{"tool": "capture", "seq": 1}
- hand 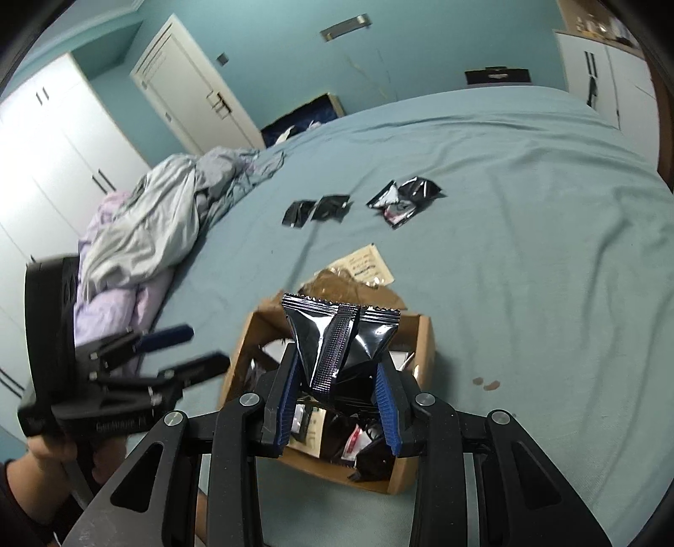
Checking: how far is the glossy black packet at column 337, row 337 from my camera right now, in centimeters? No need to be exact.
It's 11 cm away.

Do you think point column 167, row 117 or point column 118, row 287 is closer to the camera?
The nearer one is point column 118, row 287.

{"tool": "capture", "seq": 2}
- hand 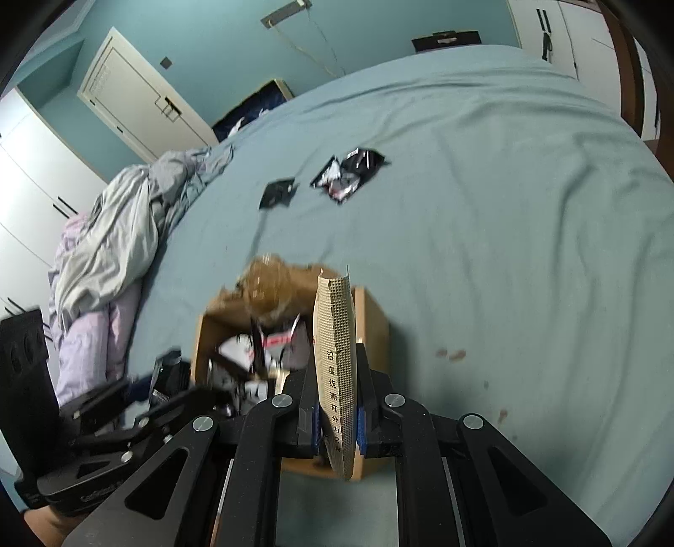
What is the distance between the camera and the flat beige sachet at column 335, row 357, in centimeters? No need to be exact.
Maybe 7 cm.

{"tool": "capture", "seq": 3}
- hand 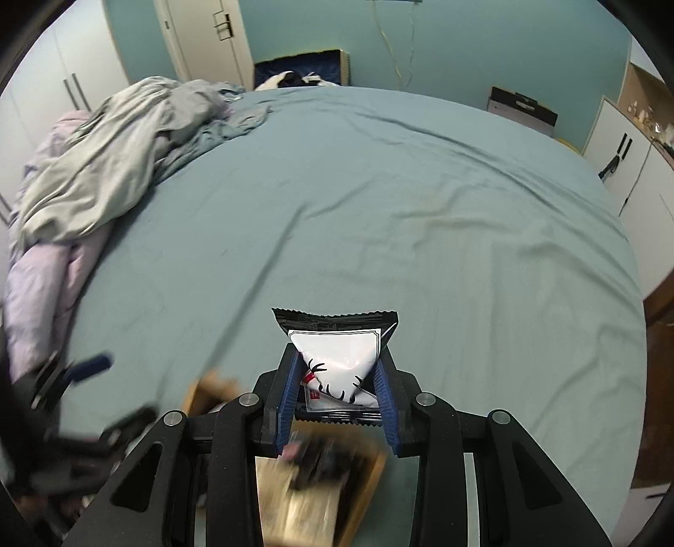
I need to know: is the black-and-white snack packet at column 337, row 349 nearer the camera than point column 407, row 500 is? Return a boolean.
true

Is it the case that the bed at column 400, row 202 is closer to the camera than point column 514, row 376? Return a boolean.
false

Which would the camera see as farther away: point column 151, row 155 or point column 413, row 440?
Probably point column 151, row 155.

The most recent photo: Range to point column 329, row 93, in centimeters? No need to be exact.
The camera is 56 cm from point column 329, row 93.

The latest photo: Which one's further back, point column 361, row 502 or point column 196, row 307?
It's point column 196, row 307.

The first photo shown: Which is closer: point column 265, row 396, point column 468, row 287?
I'd say point column 265, row 396.

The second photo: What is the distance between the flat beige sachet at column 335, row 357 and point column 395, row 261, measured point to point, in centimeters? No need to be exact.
21 cm or so.

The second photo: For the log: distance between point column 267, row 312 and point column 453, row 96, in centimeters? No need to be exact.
Around 50 cm, point to point.

